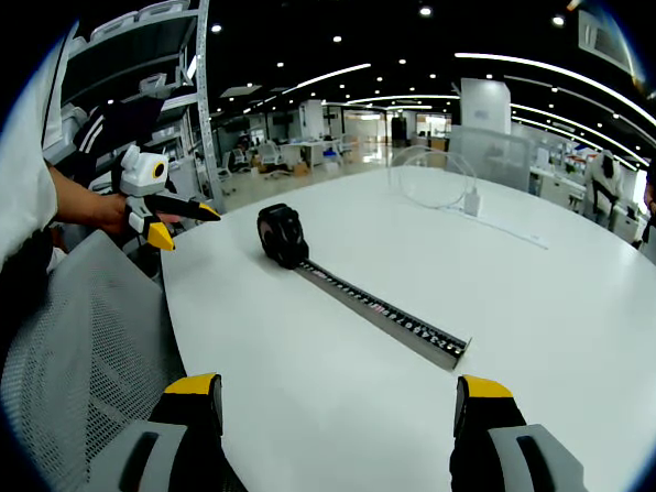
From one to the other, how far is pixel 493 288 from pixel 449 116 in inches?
252.24

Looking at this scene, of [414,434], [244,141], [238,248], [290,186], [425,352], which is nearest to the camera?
[414,434]

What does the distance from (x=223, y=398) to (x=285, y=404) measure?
0.058 metres

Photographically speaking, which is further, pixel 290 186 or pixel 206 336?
pixel 290 186

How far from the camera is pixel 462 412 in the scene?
6.8 cm

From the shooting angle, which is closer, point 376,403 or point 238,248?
point 376,403

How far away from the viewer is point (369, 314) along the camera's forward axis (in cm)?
23.5

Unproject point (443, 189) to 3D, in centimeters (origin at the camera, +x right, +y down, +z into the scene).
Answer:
(35.1, -17.8, 64.3)

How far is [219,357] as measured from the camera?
0.661 ft

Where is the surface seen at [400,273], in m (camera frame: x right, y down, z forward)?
(0.096, 0.036, 0.298)

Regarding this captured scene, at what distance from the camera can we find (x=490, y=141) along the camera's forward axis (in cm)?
92.0

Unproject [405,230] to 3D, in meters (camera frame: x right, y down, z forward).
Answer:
(0.141, -0.029, 0.410)

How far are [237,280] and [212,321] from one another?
0.277 ft

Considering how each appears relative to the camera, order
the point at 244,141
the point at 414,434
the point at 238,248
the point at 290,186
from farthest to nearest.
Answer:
the point at 244,141 → the point at 290,186 → the point at 238,248 → the point at 414,434

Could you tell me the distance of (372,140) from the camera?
16.841 feet

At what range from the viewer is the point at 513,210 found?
484 millimetres

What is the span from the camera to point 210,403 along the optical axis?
3.06 inches

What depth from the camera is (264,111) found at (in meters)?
4.938

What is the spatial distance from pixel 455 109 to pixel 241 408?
6628 mm

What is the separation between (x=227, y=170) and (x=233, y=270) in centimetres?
503.6

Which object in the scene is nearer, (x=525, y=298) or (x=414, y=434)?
(x=414, y=434)

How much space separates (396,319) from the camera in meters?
0.216

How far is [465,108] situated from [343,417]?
617.1cm
